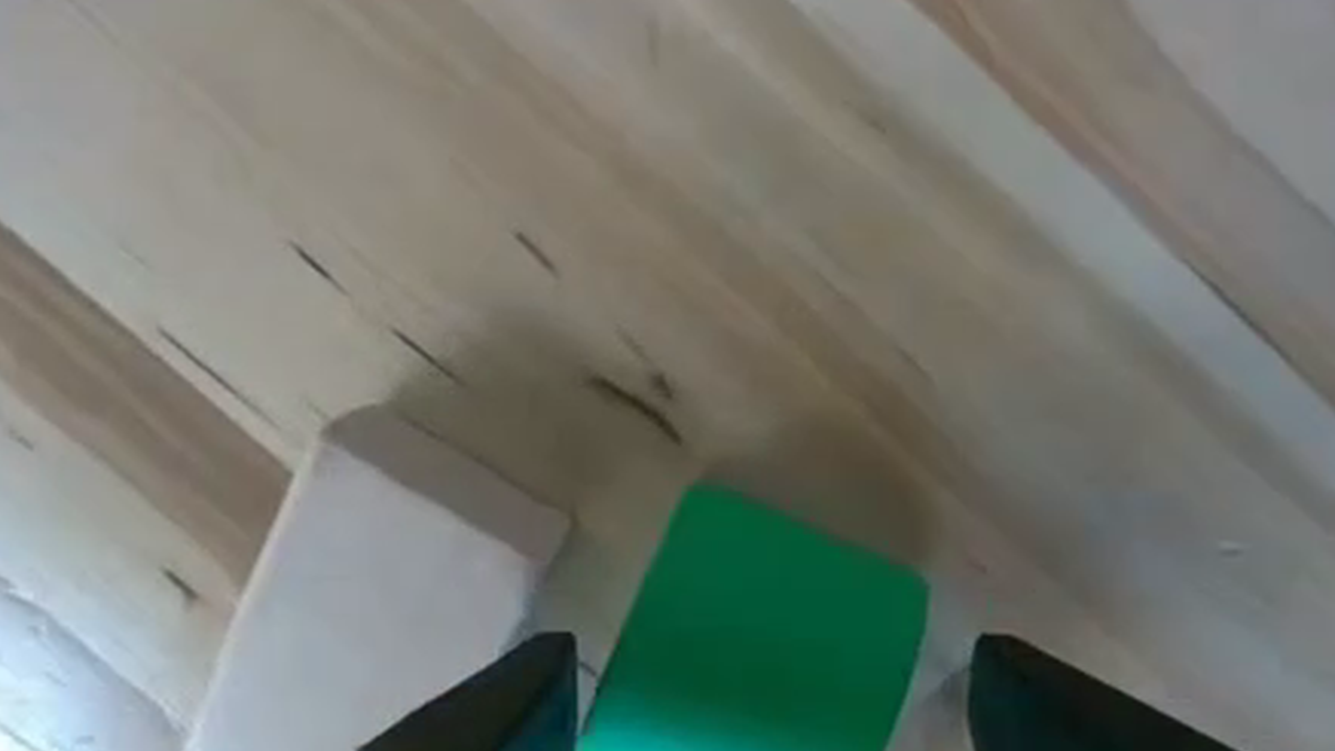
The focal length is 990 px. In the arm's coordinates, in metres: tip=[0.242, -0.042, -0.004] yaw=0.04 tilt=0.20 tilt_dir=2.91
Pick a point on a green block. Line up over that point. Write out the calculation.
Green block: pixel (749, 679)
Spot straight below the gripper: (792, 685)
Offset right in the picture ≈ -0.003 m
Offset up in the picture ≈ 0.005 m
Picture right, in the arm's axes = (cos(yaw), sin(yaw)) = (cos(0.04), sin(0.04)) = (0.999, 0.040)
Picture up, in the arm's axes = (-sin(yaw), cos(yaw)) = (-0.040, 0.999)
Move = offset right × picture right + offset up × picture up = -0.003 × (0.999, 0.040) + 0.005 × (-0.040, 0.999) = (-0.003, 0.005) m
Target = tip + move = (0.242, -0.042) + (-0.003, 0.005) = (0.239, -0.037) m
Length of the move = √((-0.003)² + 0.005²) = 0.006 m
Lined up before moving (within 0.02 m)? 0.006 < 0.02, so yes
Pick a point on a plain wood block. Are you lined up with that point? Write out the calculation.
Plain wood block: pixel (340, 642)
Spot straight below the gripper: (792, 685)
Offset right in the picture ≈ -0.053 m
Offset up in the picture ≈ 0.002 m
Picture right, in the arm's axes = (cos(yaw), sin(yaw)) = (cos(0.04), sin(0.04)) = (0.999, 0.040)
Picture up, in the arm's axes = (-sin(yaw), cos(yaw)) = (-0.040, 0.999)
Move = offset right × picture right + offset up × picture up = -0.053 × (0.999, 0.040) + 0.002 × (-0.040, 0.999) = (-0.053, 0.000) m
Target = tip + move = (0.242, -0.042) + (-0.053, 0.000) = (0.189, -0.042) m
Length of the move = √((-0.053)² + 0.000²) = 0.053 m
Lined up (within 0.02 m)? 0.053 ≥ 0.02, so no
